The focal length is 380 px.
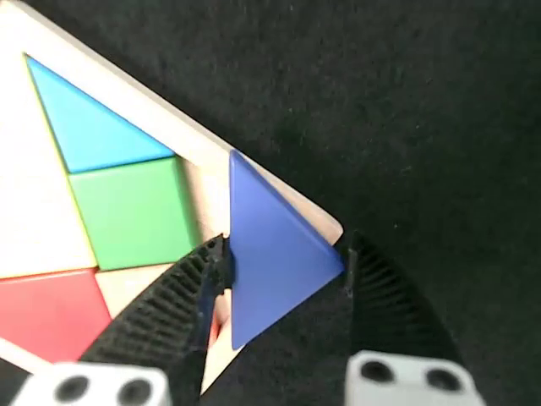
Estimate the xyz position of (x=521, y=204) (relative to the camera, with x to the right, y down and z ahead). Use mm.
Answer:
(88, 3, 132)

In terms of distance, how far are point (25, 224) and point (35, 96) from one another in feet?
0.150

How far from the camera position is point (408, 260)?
14.1 cm

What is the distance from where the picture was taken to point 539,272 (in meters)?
0.141

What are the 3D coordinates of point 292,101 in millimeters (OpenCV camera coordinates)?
(8, -30, 122)

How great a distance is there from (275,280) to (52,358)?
102 millimetres

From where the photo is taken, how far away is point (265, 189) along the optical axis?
0.376 ft

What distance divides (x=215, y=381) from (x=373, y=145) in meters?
0.116

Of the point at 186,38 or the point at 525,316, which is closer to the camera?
the point at 186,38

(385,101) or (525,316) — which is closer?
(385,101)

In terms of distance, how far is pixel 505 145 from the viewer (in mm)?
125

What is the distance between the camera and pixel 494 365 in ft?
0.512

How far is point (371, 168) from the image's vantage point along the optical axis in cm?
12.9

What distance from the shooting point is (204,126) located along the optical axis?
125mm

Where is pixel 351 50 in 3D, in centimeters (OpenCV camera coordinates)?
(2.6, -4.4, 11.7)

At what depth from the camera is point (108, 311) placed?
0.486 ft

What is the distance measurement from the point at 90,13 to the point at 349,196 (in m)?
0.099

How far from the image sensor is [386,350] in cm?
8.4

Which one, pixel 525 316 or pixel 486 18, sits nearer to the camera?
pixel 486 18

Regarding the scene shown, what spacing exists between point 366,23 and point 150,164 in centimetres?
8.0

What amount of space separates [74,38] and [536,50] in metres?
0.140
